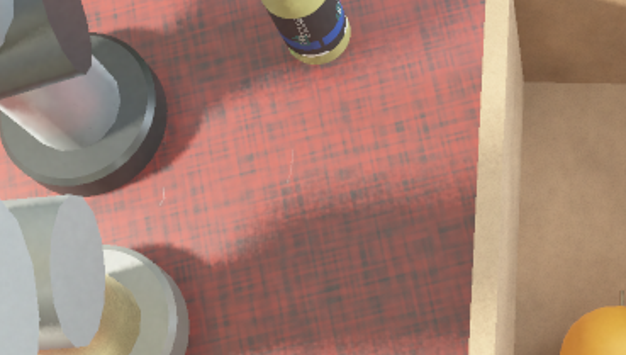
Query: In the actual world, pixel (x=324, y=264) is how far from pixel (x=201, y=58)? (Unit: cm) Digits only.
Result: 17.5
Query: Camera distance of pixel (x=324, y=264)? (Unit: cm) Digits only.
Result: 85.6
Query: How far apart, point to point, are pixel (x=326, y=223) and pixel (x=594, y=219)? (Unit: cm) Digits only.
Result: 17.5
Query: what is distance of pixel (x=531, y=17) to the camera
(Unit: cm) Digits only.
Result: 75.8
Query: Tell me how far into the scene pixel (x=594, y=219) sits, measured from the camera. (Unit: cm) Digits only.
Result: 82.6
Query: Depth estimate for pixel (x=201, y=58), please. (Unit: cm) Digits only.
Result: 91.7
